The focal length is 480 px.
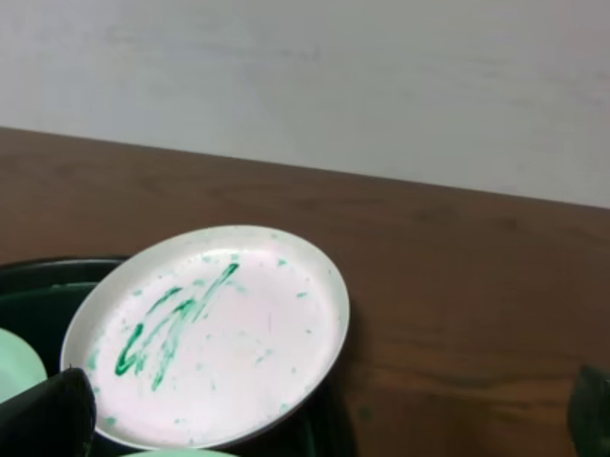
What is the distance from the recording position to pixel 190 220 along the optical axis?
503mm

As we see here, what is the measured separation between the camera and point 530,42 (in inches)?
19.49

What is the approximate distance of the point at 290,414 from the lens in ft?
0.87

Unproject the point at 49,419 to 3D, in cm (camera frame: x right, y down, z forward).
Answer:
(-4.3, 3.2, 8.2)

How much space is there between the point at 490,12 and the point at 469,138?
0.444ft

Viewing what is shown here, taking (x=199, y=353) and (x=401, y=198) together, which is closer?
(x=199, y=353)

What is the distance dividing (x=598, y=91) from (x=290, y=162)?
14.24 inches

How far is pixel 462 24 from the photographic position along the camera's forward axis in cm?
50.4

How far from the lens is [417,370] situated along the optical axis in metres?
0.33

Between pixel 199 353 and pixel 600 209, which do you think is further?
pixel 600 209

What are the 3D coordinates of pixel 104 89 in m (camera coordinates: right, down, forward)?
(-0.267, -0.185, 0.653)

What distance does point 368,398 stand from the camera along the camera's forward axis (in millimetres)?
309

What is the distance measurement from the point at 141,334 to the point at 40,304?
0.10 metres

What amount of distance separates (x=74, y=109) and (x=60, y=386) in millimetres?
684

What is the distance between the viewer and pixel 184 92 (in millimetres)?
623

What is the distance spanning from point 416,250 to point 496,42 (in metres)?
0.24

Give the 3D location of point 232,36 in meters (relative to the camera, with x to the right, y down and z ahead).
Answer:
(-0.085, -0.228, 0.574)

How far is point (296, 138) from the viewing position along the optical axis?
2.008 ft

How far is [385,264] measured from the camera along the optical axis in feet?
1.46

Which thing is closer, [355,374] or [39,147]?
[355,374]

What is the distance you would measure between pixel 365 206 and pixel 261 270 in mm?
209
